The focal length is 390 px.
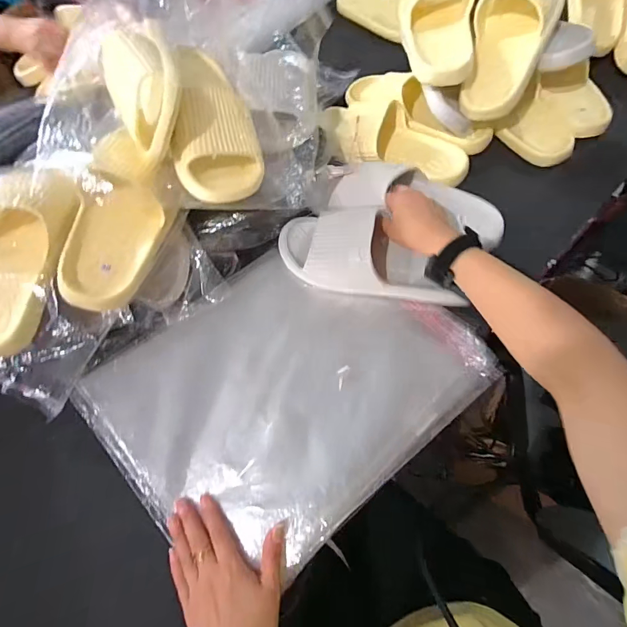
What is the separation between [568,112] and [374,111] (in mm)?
304

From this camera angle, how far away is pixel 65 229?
1.451 feet

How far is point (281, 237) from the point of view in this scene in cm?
54.8

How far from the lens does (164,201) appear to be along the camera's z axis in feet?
1.502

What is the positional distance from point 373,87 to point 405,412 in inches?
21.55

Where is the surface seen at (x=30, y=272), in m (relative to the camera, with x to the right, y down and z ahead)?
(-0.308, -0.045, 0.423)

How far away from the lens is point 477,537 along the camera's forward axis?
85.3cm

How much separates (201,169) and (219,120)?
60 mm

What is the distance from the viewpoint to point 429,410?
437 millimetres

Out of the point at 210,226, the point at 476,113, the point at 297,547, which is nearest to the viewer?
the point at 297,547

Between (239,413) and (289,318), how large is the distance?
13.3 centimetres

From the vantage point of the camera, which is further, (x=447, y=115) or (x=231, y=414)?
(x=447, y=115)

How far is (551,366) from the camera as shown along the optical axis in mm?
339

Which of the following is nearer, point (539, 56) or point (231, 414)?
point (231, 414)

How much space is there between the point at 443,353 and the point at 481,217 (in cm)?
21.3

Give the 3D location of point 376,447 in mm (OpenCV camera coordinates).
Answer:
(69, 147, 427)

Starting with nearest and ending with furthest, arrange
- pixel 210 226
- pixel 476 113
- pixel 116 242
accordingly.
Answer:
pixel 116 242, pixel 210 226, pixel 476 113

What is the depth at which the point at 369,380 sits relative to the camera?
0.463 m

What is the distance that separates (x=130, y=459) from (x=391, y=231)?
0.403m

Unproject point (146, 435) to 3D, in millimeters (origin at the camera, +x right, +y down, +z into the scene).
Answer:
(-191, 139, 445)

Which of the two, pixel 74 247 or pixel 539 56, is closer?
pixel 74 247

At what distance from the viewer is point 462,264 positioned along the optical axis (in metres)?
0.402

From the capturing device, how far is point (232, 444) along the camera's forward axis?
0.449m
